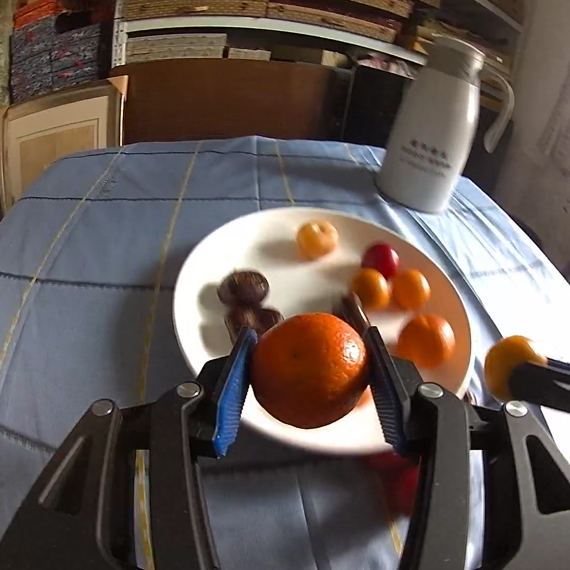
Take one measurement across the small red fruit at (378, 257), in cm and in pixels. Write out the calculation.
True size ≈ 3.5 cm
Edges: (365, 251), (397, 266)
Size in the image = sqrt((397 - 365)^2 + (266 - 251)^2) = 35 px
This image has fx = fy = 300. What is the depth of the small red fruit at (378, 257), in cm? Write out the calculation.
Distance from the camera = focal length * true size / size in the image = 300 * 3.5 / 35 = 30.0 cm
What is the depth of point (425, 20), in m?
0.907
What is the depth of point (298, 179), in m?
0.470
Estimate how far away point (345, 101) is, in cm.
107.5
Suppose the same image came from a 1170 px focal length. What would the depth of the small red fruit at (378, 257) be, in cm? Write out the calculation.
Distance from the camera = focal length * true size / size in the image = 1170 * 3.5 / 35 = 117.0 cm
